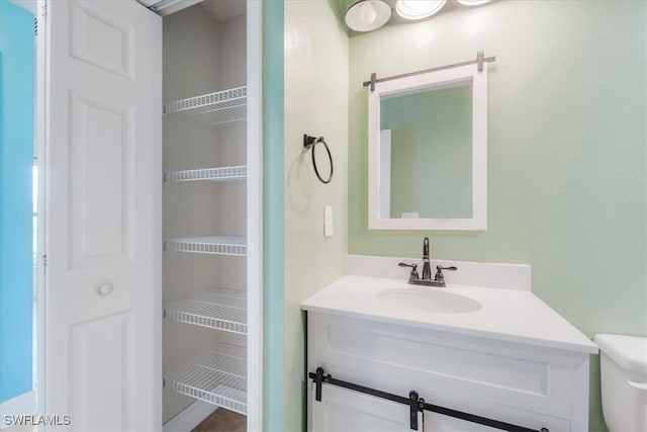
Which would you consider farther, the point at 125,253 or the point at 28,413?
the point at 28,413

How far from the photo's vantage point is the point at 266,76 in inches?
40.6

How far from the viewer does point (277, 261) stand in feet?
3.36

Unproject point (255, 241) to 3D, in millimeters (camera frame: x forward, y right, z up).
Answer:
(1029, -255, -94)

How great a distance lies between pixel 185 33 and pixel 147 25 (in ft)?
1.30

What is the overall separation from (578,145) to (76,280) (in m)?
2.09

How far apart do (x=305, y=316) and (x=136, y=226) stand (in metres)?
0.81

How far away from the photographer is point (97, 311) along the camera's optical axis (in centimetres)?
104

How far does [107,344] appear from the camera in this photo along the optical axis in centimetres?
108

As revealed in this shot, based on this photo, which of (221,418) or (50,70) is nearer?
(50,70)

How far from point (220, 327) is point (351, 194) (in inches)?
38.3

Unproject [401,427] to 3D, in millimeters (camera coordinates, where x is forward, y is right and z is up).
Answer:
(971, 276, -745)

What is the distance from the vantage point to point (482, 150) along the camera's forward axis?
1368 mm

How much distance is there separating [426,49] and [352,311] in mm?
1394

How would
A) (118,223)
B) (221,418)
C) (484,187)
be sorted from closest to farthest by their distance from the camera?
(118,223) < (484,187) < (221,418)

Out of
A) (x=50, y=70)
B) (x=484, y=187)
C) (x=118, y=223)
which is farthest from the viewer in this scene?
(x=484, y=187)

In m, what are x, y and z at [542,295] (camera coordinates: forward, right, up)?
(1.28, 1.02, -0.37)

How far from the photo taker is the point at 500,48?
52.8 inches

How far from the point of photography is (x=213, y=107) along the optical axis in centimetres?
134

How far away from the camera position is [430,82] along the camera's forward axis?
1441 millimetres

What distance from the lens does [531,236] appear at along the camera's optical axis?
1297 millimetres

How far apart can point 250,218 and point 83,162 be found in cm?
62

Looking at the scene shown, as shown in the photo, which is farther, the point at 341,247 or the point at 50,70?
the point at 341,247
